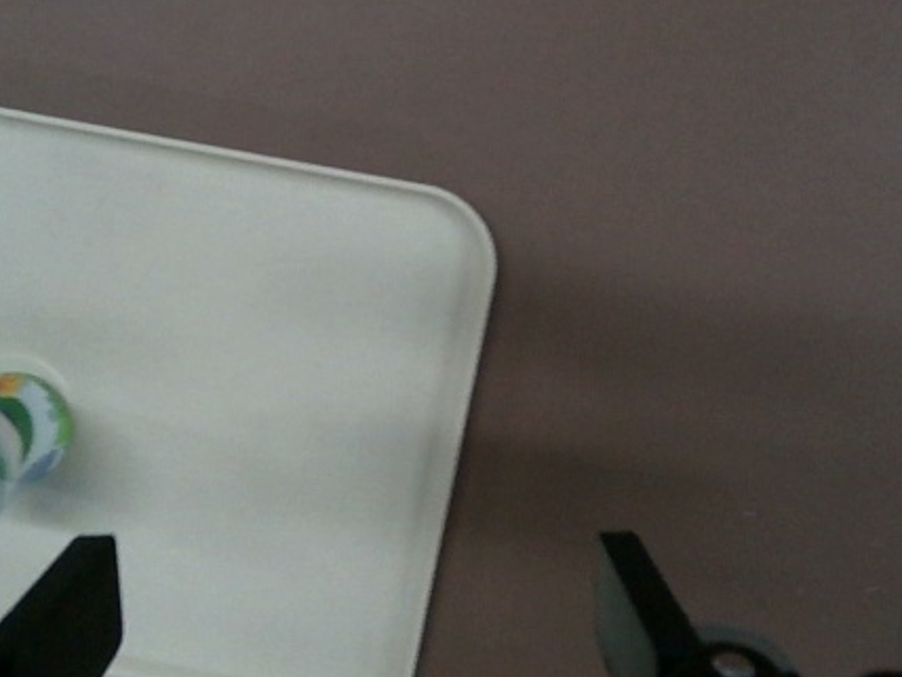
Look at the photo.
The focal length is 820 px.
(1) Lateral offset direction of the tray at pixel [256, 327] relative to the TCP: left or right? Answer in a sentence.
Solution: For alignment with the tray, the direction of travel is left.
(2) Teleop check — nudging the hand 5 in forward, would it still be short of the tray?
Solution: yes
